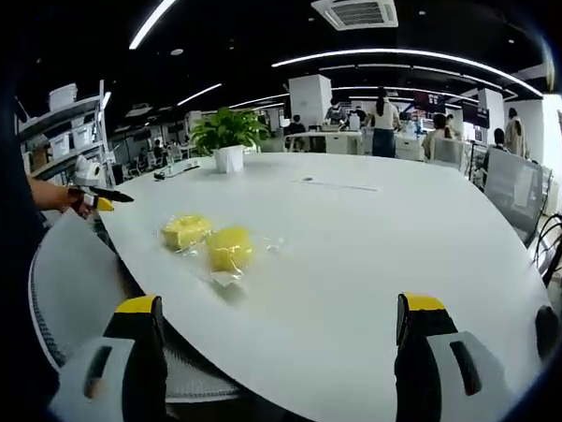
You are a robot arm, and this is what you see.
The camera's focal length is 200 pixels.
The real-world distance between the table at (372, 262) and the potted plant at (227, 140) is approximately 822 mm.
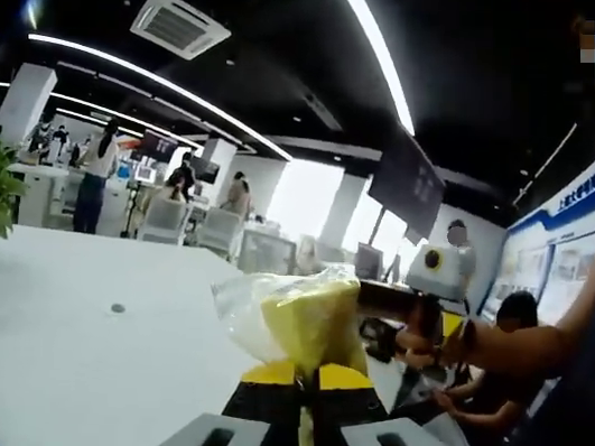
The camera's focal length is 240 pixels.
The real-world distance between the spot at pixel (173, 352) and the spot at pixel (474, 105) is approximately 2717 mm.
